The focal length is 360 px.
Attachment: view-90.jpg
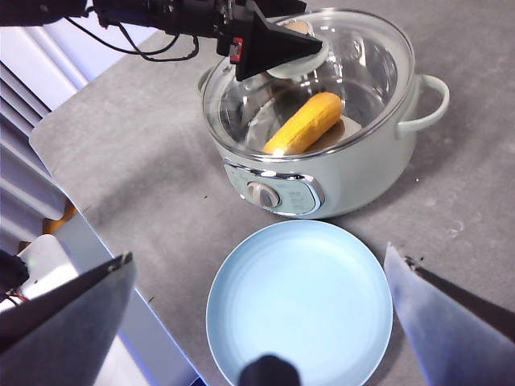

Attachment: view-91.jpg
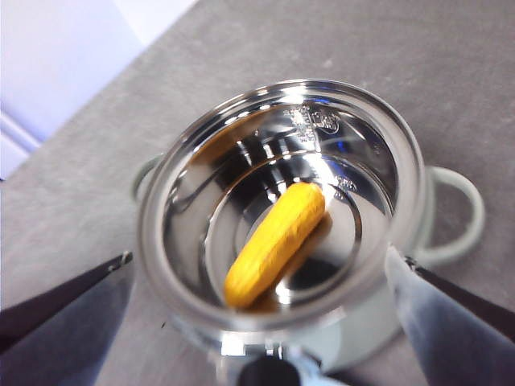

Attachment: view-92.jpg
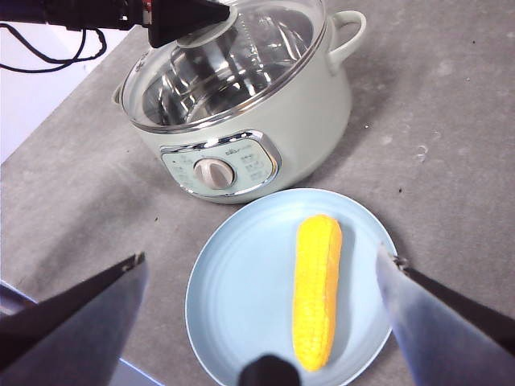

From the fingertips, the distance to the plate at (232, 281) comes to 9.7 inches.
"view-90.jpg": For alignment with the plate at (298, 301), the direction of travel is right.
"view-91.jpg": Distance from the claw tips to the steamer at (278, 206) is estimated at 8.1 inches.
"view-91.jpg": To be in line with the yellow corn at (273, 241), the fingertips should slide 0.4 inches to the right.
